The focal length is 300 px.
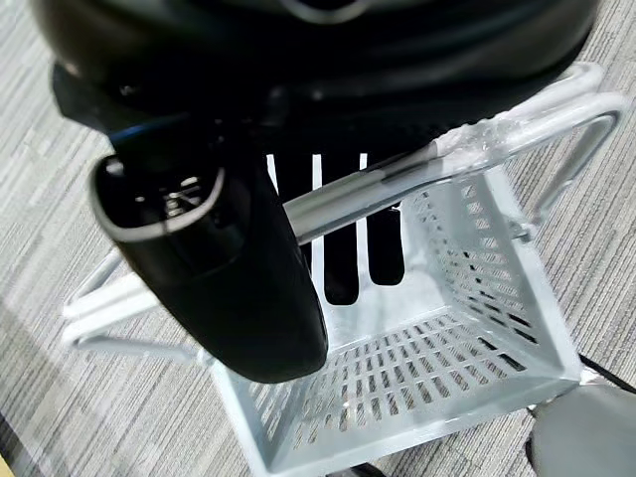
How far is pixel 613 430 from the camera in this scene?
0.170 metres

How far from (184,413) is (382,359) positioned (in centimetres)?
59.6

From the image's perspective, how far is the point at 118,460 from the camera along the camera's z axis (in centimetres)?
72.4

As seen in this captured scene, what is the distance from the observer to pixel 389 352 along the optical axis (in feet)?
1.163

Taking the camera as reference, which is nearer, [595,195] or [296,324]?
[296,324]

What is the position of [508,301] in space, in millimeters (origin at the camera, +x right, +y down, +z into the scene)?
(167, 48, 264)

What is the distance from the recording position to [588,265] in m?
0.556

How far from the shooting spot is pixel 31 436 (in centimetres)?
81.3

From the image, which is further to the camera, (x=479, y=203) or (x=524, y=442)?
(x=524, y=442)

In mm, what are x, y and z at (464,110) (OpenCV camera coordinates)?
(32, -29, 65)

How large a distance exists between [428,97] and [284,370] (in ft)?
0.248

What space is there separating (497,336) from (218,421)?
0.644 meters

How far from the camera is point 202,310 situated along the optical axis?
63mm

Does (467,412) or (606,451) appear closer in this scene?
(606,451)

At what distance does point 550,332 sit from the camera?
0.735 feet

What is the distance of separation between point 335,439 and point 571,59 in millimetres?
287

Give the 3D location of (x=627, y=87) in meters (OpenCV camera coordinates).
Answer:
(0.637, -0.328, 0.606)

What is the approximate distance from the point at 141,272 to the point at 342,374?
1.072 feet

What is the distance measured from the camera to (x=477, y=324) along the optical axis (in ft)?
1.028

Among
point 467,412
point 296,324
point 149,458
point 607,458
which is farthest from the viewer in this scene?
point 149,458

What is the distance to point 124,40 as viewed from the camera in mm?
44

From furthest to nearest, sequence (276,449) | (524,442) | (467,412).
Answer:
(524,442)
(276,449)
(467,412)
